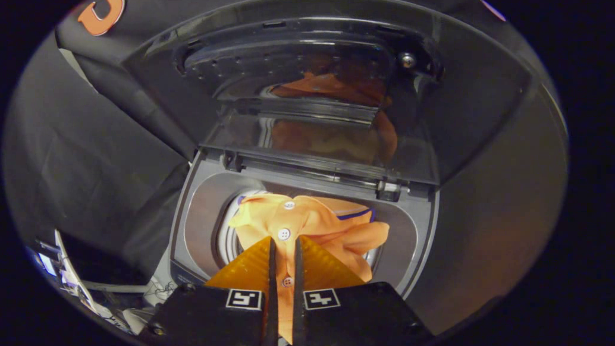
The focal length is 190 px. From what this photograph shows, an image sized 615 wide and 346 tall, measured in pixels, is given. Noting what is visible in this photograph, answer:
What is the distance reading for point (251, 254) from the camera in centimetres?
11.0

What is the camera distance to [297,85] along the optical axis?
11.6cm

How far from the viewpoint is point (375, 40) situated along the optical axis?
0.235 feet

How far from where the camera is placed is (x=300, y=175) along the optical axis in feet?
0.79

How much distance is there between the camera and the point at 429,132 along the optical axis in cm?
12.9

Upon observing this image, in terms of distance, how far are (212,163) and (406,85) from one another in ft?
0.87

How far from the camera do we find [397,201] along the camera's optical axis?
213 millimetres

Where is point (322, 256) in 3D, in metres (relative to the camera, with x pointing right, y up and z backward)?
(0.010, -0.061, -0.112)

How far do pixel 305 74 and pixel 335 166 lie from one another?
0.418ft

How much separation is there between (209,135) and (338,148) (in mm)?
152

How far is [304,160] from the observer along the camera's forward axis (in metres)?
0.21

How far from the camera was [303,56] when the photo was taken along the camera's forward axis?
0.09 m

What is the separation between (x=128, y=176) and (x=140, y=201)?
22.4cm

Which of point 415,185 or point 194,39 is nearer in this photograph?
point 194,39

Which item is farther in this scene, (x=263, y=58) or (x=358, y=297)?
(x=263, y=58)

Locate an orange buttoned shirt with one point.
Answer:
(313, 222)

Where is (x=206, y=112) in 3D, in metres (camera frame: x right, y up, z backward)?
(-0.099, 0.069, -0.161)

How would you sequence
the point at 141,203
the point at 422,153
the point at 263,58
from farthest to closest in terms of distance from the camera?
the point at 141,203
the point at 422,153
the point at 263,58

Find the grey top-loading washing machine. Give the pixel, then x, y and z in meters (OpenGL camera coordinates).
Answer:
[199,213], at (-0.163, -0.075, -0.255)
